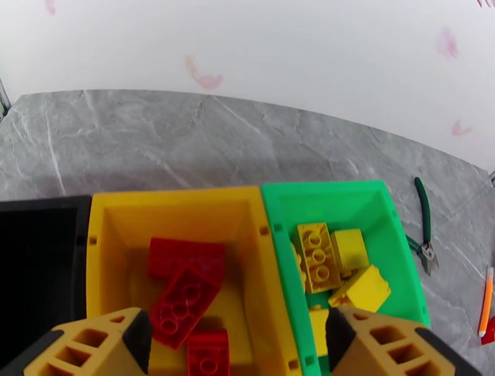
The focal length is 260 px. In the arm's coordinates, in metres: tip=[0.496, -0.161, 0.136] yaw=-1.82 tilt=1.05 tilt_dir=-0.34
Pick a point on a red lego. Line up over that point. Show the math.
Red lego: at (208, 359)
Spot straight below the gripper: (219, 330)
Gap right in the image ≈ -0.008 m
Gap up in the image ≈ -0.024 m
Image right, in the arm's axes = (cos(yaw), sin(yaw)) = (cos(-1.82), sin(-1.82)) = (-0.247, -0.969)
Image up, in the arm's axes = (-sin(yaw), cos(yaw)) = (0.969, -0.247)
Move = gap right * image right + gap up * image up = -0.008 * (-0.247, -0.969) + (-0.024) * (0.969, -0.247) = (-0.021, 0.014) m
Goal = tip + move = (0.496, -0.161) + (-0.021, 0.014) = (0.475, -0.147) m
Length of the move = sqrt((-0.021)^2 + 0.014^2) = 0.025 m
Lined up before moving (within 0.02 m)? 0.025 >= 0.02, so no
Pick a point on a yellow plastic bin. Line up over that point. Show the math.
Yellow plastic bin: at (228, 216)
Spot straight below the gripper: (219, 330)
Gap right in the image ≈ 0.000 m
Gap up in the image ≈ 0.084 m
Image right, in the arm's axes = (cos(yaw), sin(yaw)) = (cos(-1.82), sin(-1.82)) = (-0.247, -0.969)
Image up, in the arm's axes = (-sin(yaw), cos(yaw)) = (0.969, -0.247)
Move = gap right * image right + gap up * image up = 0.000 * (-0.247, -0.969) + 0.084 * (0.969, -0.247) = (0.081, -0.021) m
Goal = tip + move = (0.496, -0.161) + (0.081, -0.021) = (0.577, -0.182) m
Length of the move = sqrt(0.081^2 + (-0.021)^2) = 0.084 m
Lined up before moving (within 0.02 m)? 0.084 >= 0.02, so no
